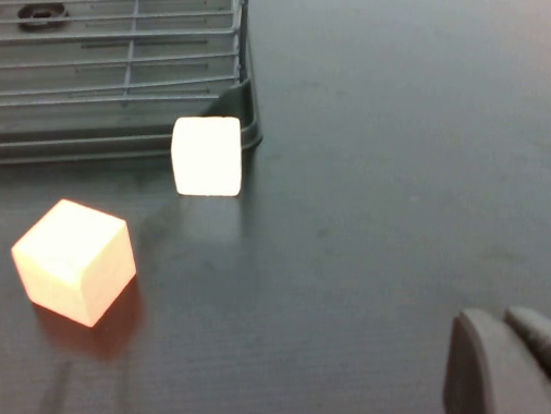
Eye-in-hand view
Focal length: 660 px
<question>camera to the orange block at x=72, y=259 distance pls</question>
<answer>29.7 centimetres.</answer>
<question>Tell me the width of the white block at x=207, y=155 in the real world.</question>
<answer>3.9 centimetres.</answer>
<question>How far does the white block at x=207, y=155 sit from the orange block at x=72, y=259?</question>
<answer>10.7 centimetres.</answer>
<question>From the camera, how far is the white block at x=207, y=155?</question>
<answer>37.2 centimetres.</answer>
